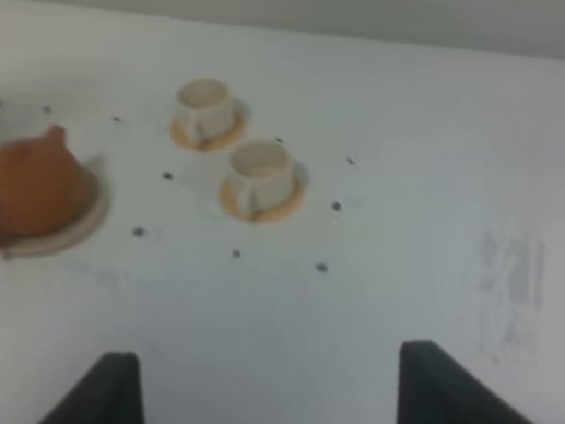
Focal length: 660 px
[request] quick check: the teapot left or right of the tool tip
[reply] Left
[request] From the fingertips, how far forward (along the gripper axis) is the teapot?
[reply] 39.0 cm
